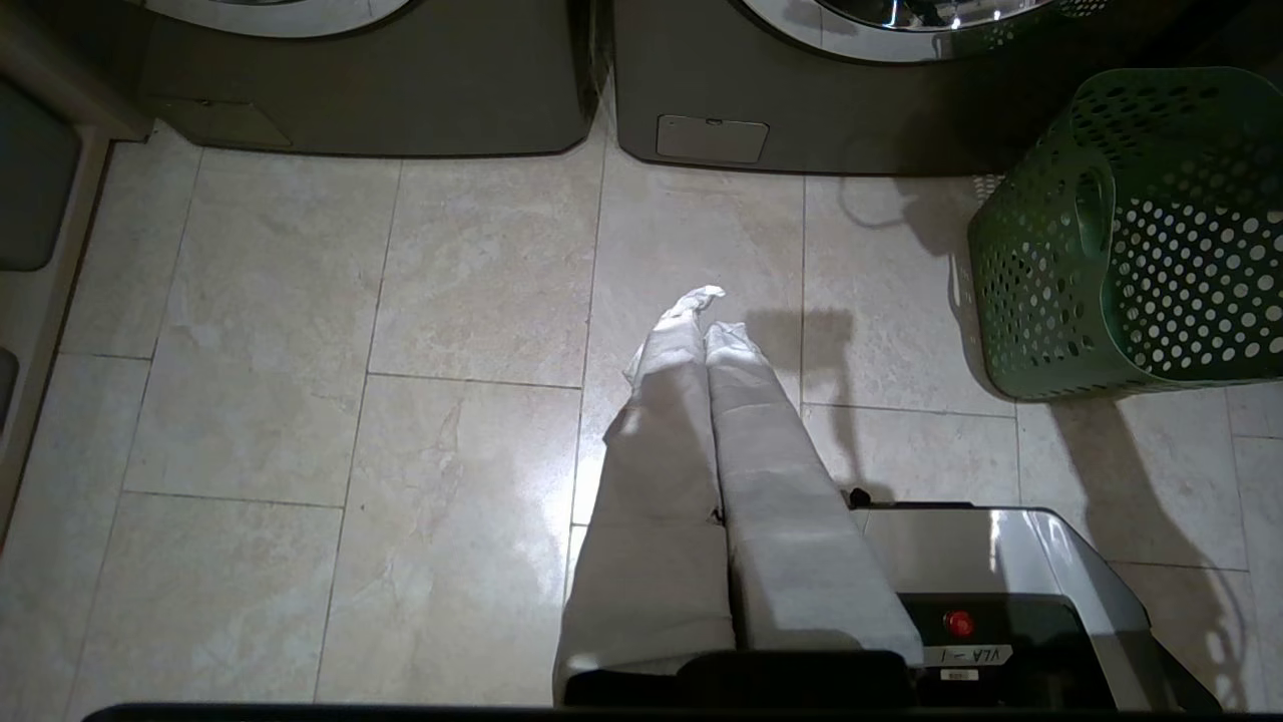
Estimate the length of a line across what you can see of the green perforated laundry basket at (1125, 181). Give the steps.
True size ≈ 39.5 cm
Edges: (1124, 70), (1128, 387)
Apparent size = √((1128 − 1124)² + (387 − 70)²) = 317 px
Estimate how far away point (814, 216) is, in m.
1.09
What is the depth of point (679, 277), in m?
1.07
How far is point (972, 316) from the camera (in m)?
1.05
